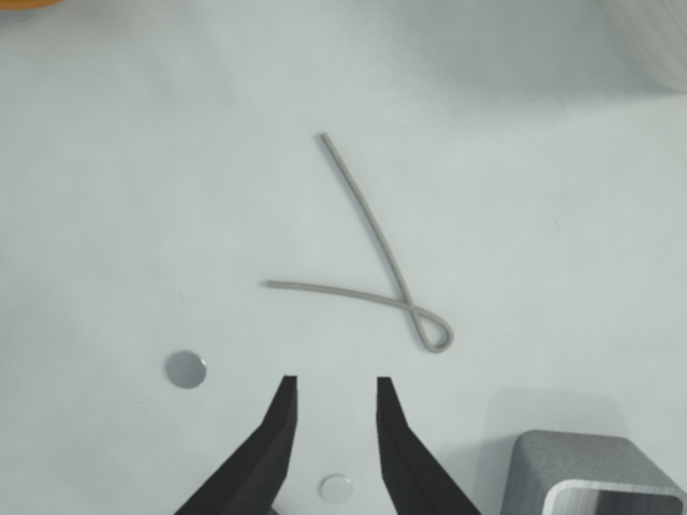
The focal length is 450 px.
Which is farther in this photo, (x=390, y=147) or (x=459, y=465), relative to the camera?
(x=459, y=465)

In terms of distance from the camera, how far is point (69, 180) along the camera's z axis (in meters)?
0.243

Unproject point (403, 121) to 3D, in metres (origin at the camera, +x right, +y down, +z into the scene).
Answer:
(0.032, -0.072, 0.238)

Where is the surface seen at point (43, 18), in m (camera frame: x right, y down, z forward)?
(-0.152, -0.121, 0.227)

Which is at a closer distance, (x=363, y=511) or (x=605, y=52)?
(x=605, y=52)

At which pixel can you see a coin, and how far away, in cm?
(186, 369), 26.3 cm

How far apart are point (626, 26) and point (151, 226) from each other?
0.266 metres

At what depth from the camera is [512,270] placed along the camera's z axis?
25.4 centimetres

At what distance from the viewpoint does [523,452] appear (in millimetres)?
264

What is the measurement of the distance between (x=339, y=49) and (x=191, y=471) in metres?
0.262

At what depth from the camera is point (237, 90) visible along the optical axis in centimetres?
23.4

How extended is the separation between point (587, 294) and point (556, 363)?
45 mm

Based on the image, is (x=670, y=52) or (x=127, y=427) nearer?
(x=670, y=52)

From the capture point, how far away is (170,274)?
253 millimetres

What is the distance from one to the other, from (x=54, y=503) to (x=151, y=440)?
79mm

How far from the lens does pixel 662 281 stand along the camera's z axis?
0.840 ft

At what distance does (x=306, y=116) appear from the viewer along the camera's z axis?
23.7 centimetres

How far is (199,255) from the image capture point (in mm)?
251
